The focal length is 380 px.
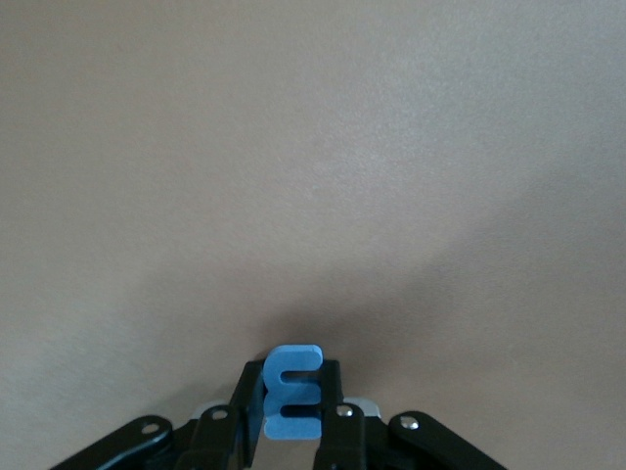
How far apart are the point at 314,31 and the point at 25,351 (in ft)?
0.59

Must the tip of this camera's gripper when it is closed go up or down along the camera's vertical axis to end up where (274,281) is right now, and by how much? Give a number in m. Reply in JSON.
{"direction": "up", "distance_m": 0.045}

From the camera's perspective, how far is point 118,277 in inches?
6.16

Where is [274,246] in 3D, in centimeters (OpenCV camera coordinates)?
(-1.7, 0.3, 15.7)

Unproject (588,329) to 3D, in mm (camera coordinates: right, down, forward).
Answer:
(115, 38, 159)

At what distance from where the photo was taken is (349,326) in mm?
158

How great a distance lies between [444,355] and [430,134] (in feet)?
0.30

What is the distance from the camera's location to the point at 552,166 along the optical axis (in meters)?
0.16

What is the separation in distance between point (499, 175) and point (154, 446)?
0.16m

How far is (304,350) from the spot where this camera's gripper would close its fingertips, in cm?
2.6

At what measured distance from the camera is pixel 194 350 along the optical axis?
0.516ft

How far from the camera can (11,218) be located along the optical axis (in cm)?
15.5

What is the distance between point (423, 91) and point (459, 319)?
9.7cm

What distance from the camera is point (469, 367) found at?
158mm

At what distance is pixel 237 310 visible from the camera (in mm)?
157

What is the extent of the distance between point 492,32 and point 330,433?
16.6 cm

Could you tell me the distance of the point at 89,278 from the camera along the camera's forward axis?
156 mm

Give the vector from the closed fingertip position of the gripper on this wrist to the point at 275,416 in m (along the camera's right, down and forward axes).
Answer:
(-0.005, 0.006, -0.019)

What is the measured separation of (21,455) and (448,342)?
183mm

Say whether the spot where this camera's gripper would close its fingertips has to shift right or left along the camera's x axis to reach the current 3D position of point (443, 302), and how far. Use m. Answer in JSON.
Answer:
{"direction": "right", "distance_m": 0.064}

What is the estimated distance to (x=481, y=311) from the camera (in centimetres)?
15.8

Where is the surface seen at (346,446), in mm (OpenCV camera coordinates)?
(8, 52, 94)
